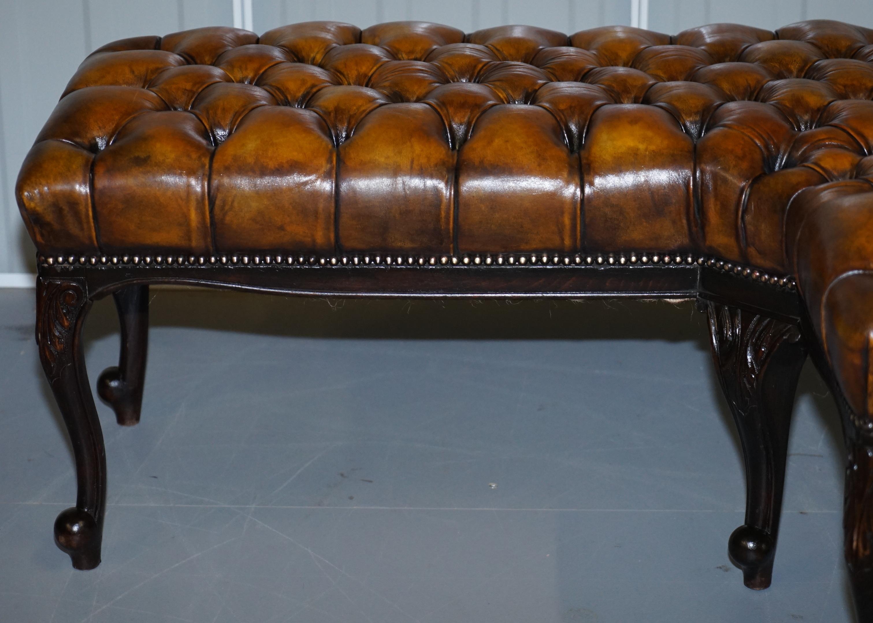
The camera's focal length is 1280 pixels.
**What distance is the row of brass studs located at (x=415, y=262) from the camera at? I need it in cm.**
120.3

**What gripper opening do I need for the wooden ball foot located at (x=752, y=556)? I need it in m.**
0.043

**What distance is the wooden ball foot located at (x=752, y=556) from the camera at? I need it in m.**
1.250

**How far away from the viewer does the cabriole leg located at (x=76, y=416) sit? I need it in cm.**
127.5

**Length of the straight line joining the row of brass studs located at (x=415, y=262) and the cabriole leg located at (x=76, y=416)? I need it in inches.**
14.9

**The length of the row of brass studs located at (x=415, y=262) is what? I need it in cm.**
69.8

